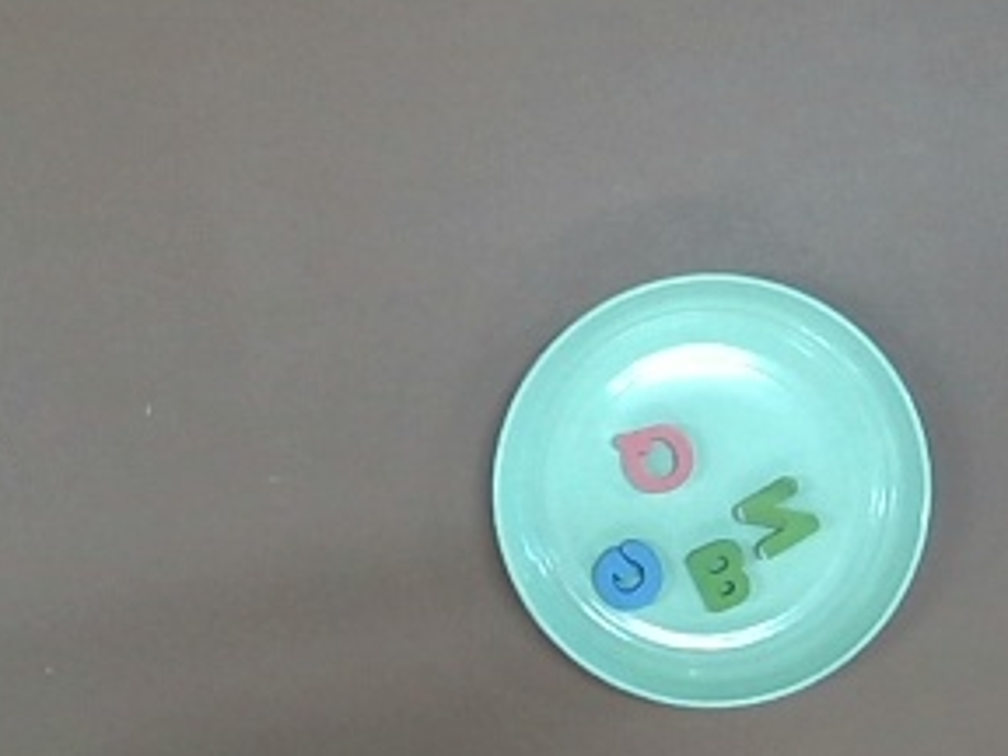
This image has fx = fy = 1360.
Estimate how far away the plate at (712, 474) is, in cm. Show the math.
Physical size ≈ 19.7 cm
Edges: (495, 490), (929, 490)
Size in the image = 929 - 495 = 434 px
Depth = focal length × physical size / size in the image = 1360 × 19.7 / 434 = 61.7 cm
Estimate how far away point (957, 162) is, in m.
0.623
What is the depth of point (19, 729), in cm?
66.4
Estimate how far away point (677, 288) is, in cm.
61.5
